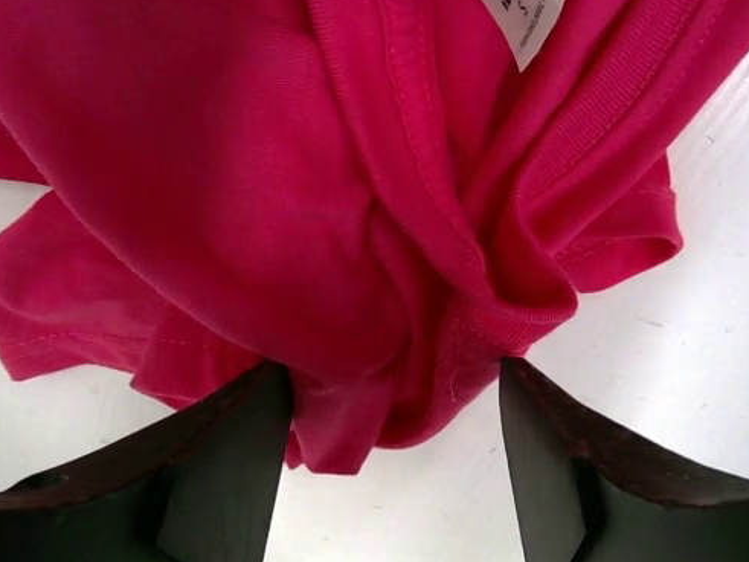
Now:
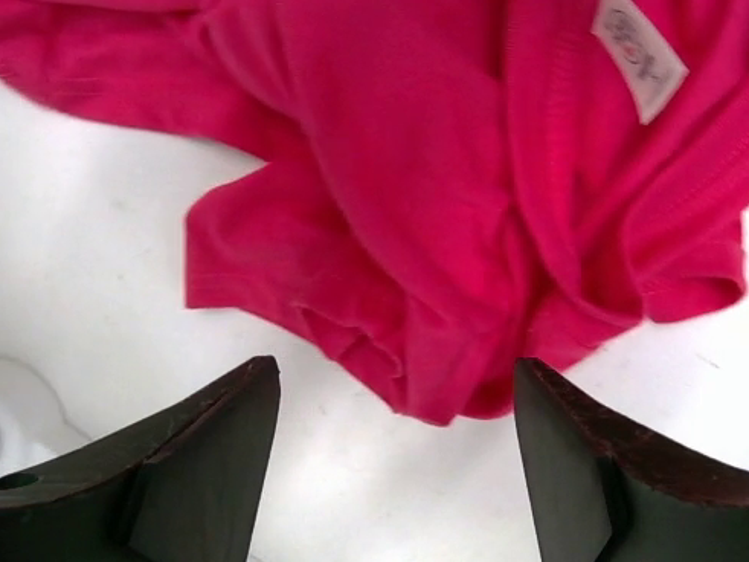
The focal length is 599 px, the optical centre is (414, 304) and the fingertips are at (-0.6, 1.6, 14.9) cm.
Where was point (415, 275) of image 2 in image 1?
[261, 328]
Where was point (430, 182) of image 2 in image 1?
[249, 202]
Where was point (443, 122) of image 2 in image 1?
[245, 114]
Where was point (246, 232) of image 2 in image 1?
[42, 294]
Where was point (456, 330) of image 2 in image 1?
[339, 377]
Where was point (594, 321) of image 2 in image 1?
[516, 324]
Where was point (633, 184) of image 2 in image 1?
[523, 141]
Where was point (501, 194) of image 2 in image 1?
[356, 190]
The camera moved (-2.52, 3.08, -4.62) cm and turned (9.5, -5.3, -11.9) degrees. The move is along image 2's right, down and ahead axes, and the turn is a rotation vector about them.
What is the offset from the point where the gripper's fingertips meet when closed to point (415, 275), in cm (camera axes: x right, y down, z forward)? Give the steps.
Match in image 1: (261, 328)
Lens distortion: small
Without the rotation = (261, 328) rotated by (-9.5, 5.3, 11.9) degrees = (305, 400)
Disparity in y = 400 - 275 = 125 px
Pixels from centre = 400 - 304 = 96 px
Depth = (focal length * move down - pixels from centre * move ahead) / disparity = (599 * 3.08 - 96 * (-4.62)) / 125 = (1844.92 - (-443.52)) / 125 = 2288.44 / 125 = 18.3 cm
Right of the camera = (x - centre x) * depth / focal length = (415 - 414) * 18.3 / 599 = 0.0 cm
Down from the camera = (y - centre y) * depth / focal length = (275 - 304) * 18.3 / 599 = -0.9 cm
Offset = (right, down, depth) - fingertips = (0.0, -0.9, 18.3) - (-0.6, 1.6, 14.9) = (0.6, -2.5, 3.4) cm
Between the fingers? no
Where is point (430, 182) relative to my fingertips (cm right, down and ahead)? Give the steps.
Match in image 1: (249, 202)
Lens distortion: small
Without the rotation = (249, 202) rotated by (-9.5, 5.3, 11.9) degrees = (323, 278)
Disparity in x = 323 - 430 = -107 px
Pixels from centre = 323 - 414 = -91 px
Depth = (focal length * move right - pixels from centre * move ahead) / disparity = (599 * (-2.52) - (-91) * (-4.62)) / (-107) = (-1509.48 - 420.42) / (-107) = -1929.9 / (-107) = 18.0 cm
Right of the camera = (x - centre x) * depth / focal length = (430 - 414) * 18.0 / 599 = 0.5 cm
Down from the camera = (y - centre y) * depth / focal length = (182 - 304) * 18.0 / 599 = -3.7 cm
Offset = (right, down, depth) - fingertips = (0.5, -3.7, 18.0) - (-0.6, 1.6, 14.9) = (1.1, -5.3, 3.1) cm
Between the fingers? no
